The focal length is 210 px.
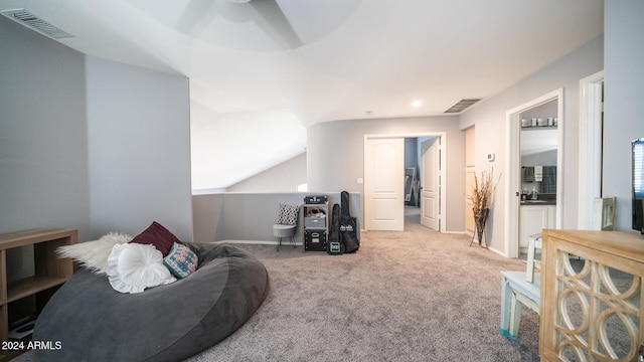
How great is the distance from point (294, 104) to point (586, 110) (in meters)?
3.47

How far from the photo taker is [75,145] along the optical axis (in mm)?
2234

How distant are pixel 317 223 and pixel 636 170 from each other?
292 centimetres

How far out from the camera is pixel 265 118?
4535 mm

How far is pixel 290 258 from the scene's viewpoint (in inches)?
121

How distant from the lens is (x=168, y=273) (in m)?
1.76

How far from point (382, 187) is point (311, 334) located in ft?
11.9

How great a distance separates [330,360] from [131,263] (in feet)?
5.22

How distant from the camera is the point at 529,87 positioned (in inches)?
107

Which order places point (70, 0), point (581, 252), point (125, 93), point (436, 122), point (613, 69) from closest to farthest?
point (581, 252) → point (613, 69) → point (70, 0) → point (125, 93) → point (436, 122)

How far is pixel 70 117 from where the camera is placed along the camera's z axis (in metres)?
2.19

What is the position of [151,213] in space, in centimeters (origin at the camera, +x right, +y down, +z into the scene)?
(-209, 40, 263)

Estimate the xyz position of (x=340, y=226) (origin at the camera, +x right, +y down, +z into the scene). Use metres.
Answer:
(0.30, 0.73, 3.41)

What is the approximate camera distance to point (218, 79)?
2740mm

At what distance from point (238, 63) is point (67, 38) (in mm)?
1508

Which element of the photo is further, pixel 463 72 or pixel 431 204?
pixel 431 204

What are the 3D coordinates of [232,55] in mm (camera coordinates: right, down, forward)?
(-911, -1281, 2197)

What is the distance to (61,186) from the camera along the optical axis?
6.93 ft

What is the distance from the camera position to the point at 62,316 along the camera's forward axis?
1.31m

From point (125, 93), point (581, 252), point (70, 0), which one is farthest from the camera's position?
point (125, 93)

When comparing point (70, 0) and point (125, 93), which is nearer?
point (70, 0)

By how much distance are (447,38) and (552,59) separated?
4.85 feet

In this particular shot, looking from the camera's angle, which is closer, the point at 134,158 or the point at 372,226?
the point at 134,158
